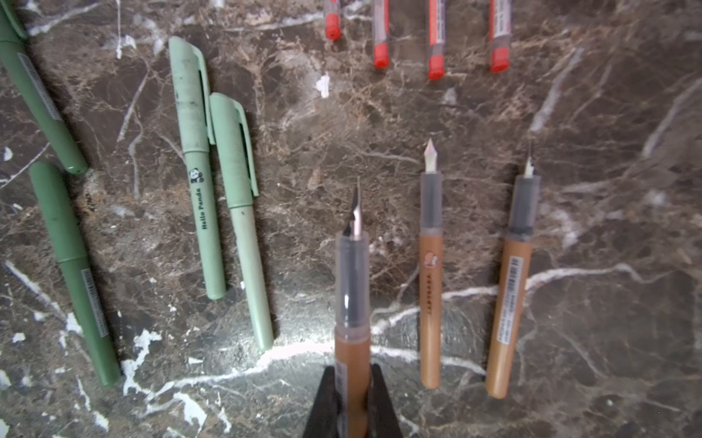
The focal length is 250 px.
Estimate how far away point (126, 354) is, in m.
0.165
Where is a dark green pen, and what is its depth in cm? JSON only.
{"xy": [98, 341], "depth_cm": 15.7}
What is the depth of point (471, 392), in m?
0.141
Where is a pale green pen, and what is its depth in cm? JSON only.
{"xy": [188, 69], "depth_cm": 13.3}
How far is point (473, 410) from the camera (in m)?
0.141
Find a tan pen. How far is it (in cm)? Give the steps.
Position in the image: (525, 198)
Endpoints: (493, 396), (532, 162)
Apparent size = sqrt((532 - 493)**2 + (396 - 162)**2) = 237 px
Actual size ~ 11.6 cm
Depth = focal length * actual size / apparent size = 250 * 11.6 / 237 = 12.2 cm
